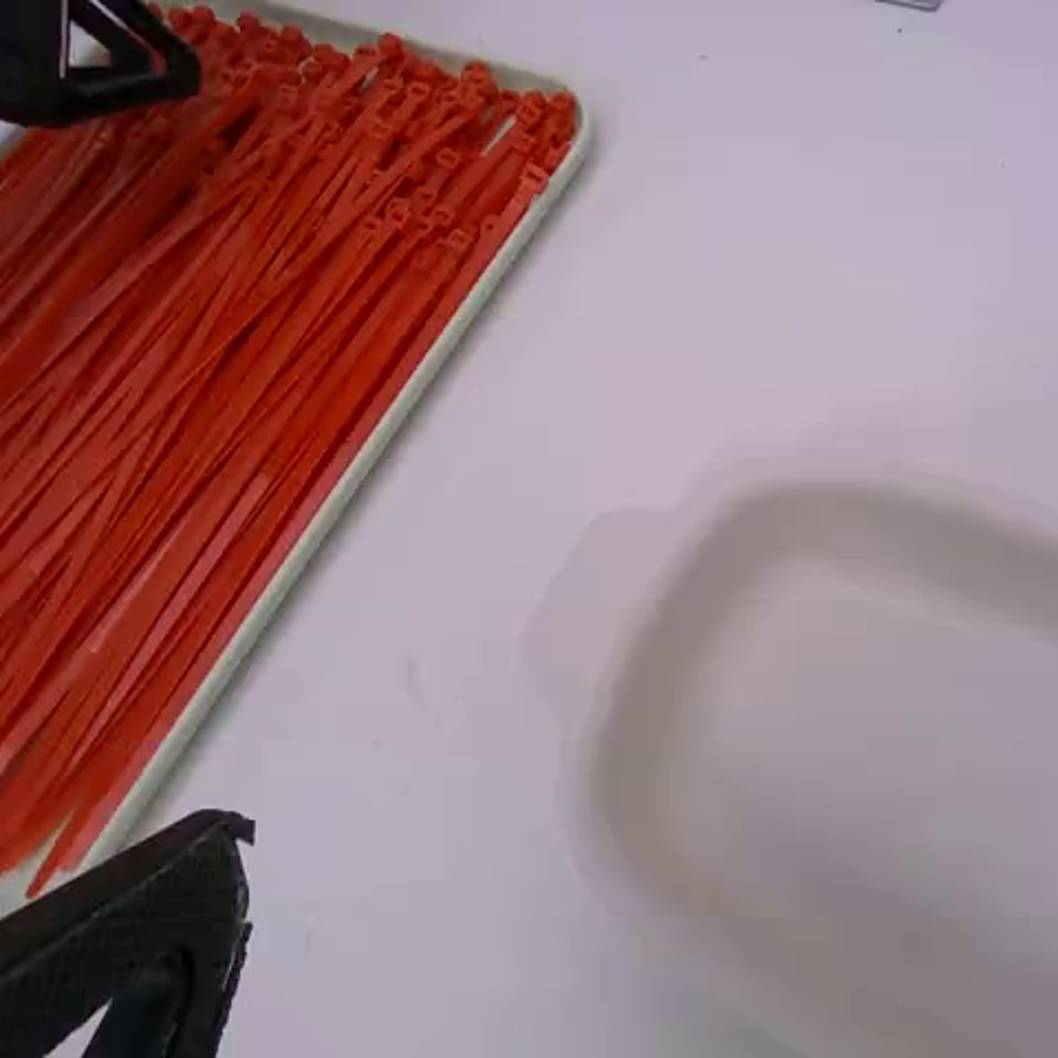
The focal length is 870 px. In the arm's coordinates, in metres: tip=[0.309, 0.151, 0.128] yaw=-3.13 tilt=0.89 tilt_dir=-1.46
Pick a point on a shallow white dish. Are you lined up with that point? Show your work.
Shallow white dish: at (871, 693)
Going straight down, the gripper lands at: (739, 901)
Offset right in the picture ≈ 0.042 m
Offset up in the picture ≈ 0.058 m
Picture right, in the arm's axes = (cos(yaw), sin(yaw)) = (cos(-3.13), sin(-3.13)) = (-1.000, -0.012)
Picture up, in the arm's axes = (-sin(yaw), cos(yaw)) = (0.012, -1.000)
Move = offset right · picture right + offset up · picture up = 0.042 · (-1.000, -0.012) + 0.058 · (0.012, -1.000) = (-0.041, -0.059) m
Target = tip + move = (0.309, 0.151) + (-0.041, -0.059) = (0.268, 0.092) m
Distance to move = √((-0.041)² + (-0.059)²) = 0.072 m
Lined up (within 0.02 m)? 0.072 ≥ 0.02, so no
